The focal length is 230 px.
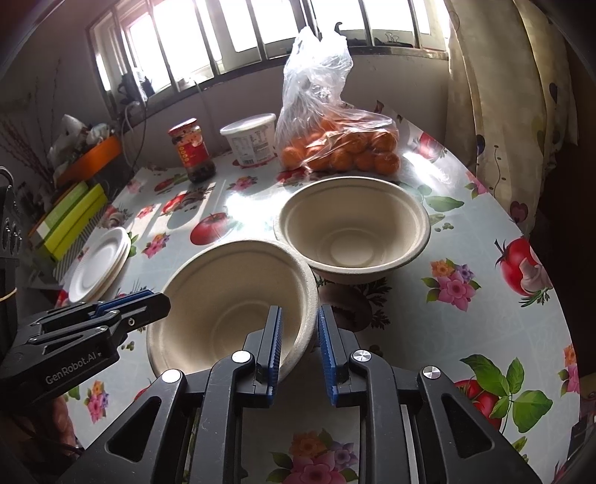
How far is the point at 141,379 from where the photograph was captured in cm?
16.3

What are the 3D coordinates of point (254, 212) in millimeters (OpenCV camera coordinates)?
(-59, -56, 312)

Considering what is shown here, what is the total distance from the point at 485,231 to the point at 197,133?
0.515 meters

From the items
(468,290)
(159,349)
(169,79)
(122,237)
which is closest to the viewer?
(159,349)

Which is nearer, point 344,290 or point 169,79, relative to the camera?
point 344,290

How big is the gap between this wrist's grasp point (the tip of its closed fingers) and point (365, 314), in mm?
72

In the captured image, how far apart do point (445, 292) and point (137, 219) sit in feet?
1.827

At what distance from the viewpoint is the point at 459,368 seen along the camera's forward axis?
122mm

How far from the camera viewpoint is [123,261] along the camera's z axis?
291mm

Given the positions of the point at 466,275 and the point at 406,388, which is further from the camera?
the point at 466,275

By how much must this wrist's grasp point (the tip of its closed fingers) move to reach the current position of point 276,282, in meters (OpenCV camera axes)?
(-0.017, -0.014, 0.044)

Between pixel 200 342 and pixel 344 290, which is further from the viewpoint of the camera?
pixel 344 290

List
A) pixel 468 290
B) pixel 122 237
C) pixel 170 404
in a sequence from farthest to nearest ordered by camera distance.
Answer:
pixel 122 237 → pixel 468 290 → pixel 170 404

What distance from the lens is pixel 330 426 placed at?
0.395 ft

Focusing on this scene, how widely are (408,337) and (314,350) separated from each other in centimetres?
7.3

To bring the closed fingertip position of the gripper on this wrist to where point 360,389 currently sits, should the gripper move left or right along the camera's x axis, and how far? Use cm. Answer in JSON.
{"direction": "right", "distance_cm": 2.0}

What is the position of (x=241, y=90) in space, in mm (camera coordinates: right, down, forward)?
(-152, -445, 496)

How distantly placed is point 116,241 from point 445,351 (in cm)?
49.4

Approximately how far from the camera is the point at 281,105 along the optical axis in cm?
52.7

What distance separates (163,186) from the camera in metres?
0.519

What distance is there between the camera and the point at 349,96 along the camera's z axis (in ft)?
1.593

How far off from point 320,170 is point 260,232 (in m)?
0.158

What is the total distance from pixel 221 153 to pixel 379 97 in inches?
18.11

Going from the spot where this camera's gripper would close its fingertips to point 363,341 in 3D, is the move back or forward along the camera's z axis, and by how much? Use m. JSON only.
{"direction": "forward", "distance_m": 0.031}

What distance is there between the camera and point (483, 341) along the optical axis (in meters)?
0.128

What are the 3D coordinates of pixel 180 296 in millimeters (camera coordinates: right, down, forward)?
(-97, 36, 170)

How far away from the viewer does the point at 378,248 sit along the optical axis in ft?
0.702
